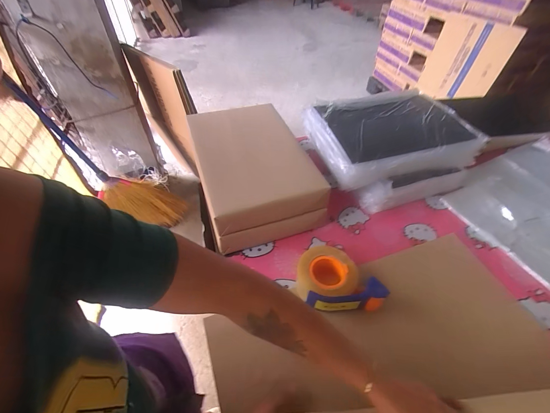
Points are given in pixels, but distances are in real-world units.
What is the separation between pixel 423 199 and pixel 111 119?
58.93 inches

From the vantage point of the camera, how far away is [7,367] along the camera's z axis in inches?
6.65

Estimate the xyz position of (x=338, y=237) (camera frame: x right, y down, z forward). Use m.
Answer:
(0.159, 0.078, 0.669)

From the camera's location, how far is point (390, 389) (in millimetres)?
343

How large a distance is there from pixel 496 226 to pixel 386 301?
39.5 centimetres

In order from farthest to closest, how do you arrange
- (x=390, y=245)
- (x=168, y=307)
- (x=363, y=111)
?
(x=363, y=111) → (x=390, y=245) → (x=168, y=307)

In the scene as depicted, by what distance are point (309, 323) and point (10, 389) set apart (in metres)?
0.27

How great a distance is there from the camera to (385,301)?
0.56 meters

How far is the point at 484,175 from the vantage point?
2.659 ft

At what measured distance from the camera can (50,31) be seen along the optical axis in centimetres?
107.9

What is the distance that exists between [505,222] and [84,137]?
5.946 feet

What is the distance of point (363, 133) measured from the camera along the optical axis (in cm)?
75.6

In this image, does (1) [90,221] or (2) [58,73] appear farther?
(2) [58,73]

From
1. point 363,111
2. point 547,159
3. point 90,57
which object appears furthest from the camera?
point 90,57

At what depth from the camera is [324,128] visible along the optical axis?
2.469ft

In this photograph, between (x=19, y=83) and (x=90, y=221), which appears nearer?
(x=90, y=221)

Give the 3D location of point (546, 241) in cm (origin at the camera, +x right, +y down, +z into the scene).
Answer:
(67.3, 8.6, 66.4)

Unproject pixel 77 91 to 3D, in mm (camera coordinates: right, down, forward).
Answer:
(-933, -544, 1268)

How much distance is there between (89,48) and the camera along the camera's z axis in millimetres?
1153

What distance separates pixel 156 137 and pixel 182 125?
1.02 metres

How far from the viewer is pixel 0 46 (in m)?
1.00

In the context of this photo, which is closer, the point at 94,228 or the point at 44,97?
the point at 94,228

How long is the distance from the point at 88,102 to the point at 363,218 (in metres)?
1.41
